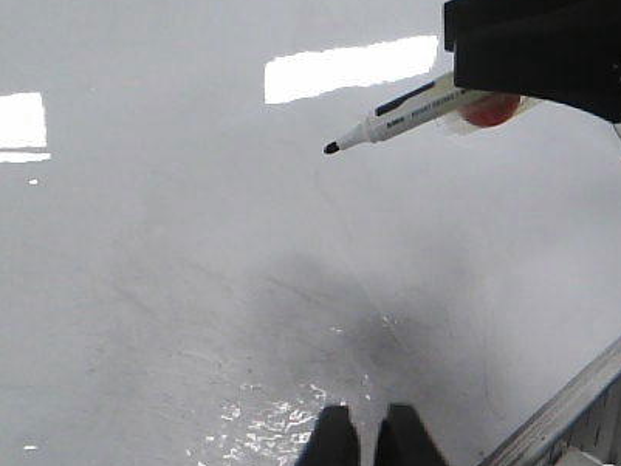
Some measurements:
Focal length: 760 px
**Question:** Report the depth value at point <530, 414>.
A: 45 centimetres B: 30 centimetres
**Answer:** A

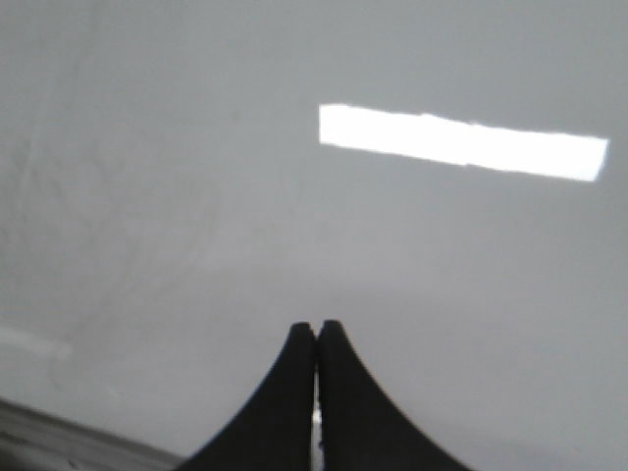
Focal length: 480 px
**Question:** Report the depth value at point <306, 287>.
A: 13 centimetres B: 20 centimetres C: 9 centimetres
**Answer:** B

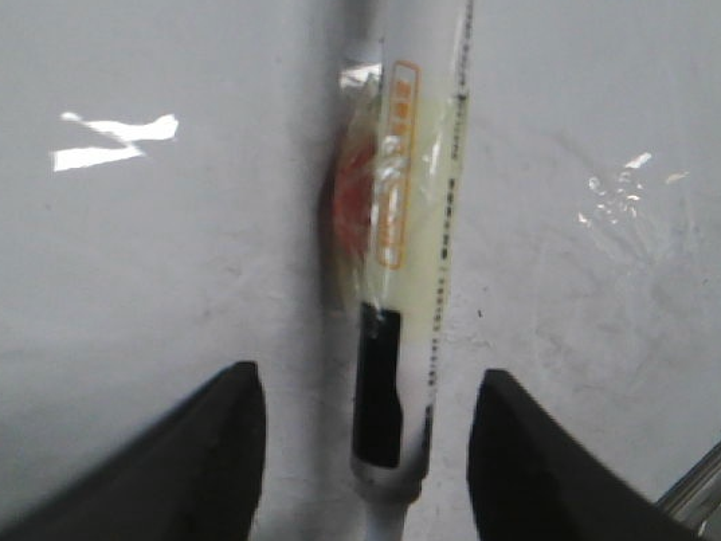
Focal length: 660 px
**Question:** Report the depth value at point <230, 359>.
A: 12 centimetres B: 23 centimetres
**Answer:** A

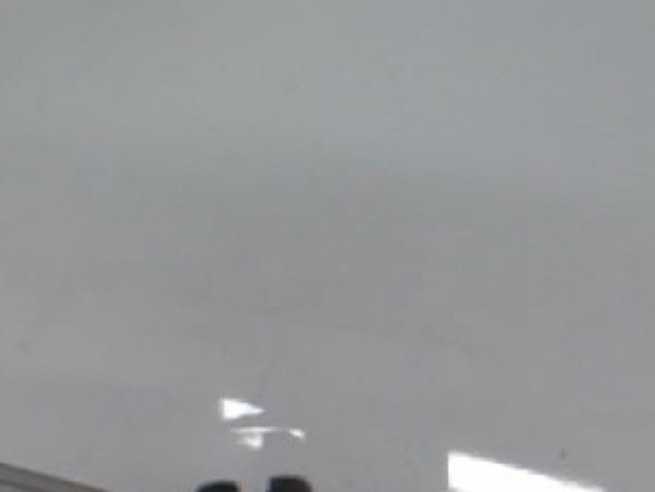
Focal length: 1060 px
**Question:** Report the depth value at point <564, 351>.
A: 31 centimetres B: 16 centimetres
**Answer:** B

